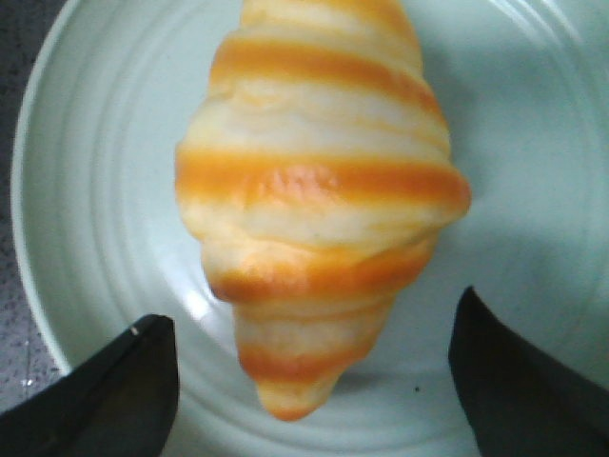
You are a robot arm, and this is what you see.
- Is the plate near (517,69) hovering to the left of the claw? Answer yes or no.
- No.
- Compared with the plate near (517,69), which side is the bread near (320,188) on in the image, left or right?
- Left.
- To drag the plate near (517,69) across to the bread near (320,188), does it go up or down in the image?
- Down.
